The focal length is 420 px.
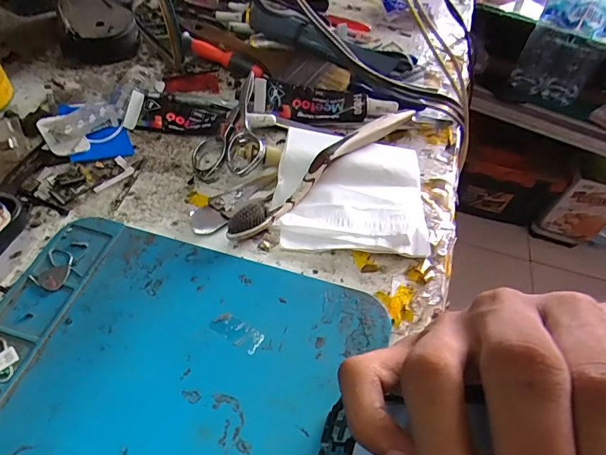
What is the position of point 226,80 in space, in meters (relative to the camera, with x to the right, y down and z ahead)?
(-0.066, -0.127, 0.361)

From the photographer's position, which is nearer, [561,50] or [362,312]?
[362,312]

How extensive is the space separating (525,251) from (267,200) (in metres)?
1.295

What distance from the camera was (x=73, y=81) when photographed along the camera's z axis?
1.111ft

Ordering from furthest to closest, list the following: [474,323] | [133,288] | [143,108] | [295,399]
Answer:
[143,108] > [133,288] > [295,399] > [474,323]

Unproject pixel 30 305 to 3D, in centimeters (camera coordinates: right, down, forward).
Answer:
(-14.1, 4.1, 21.8)

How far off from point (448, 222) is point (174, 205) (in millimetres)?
178

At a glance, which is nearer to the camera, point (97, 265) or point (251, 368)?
point (251, 368)

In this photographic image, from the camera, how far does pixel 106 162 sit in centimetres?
28.7

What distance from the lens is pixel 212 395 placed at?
0.198 m

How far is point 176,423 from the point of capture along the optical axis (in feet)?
0.622

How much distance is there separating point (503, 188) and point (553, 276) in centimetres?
32.1

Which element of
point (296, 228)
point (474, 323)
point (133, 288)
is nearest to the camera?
point (474, 323)

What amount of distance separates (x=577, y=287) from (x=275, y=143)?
1321 millimetres

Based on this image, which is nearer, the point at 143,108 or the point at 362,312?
the point at 362,312

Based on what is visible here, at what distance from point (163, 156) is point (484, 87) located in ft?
3.149

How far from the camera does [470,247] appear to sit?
4.442 feet

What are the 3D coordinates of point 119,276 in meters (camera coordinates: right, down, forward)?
(-0.102, 0.027, 0.233)

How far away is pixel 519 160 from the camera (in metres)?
1.183

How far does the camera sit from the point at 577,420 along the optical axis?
0.296 ft

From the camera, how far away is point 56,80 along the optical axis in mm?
338

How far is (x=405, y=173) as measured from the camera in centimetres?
28.5

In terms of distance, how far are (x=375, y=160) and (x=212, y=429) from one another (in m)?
0.196
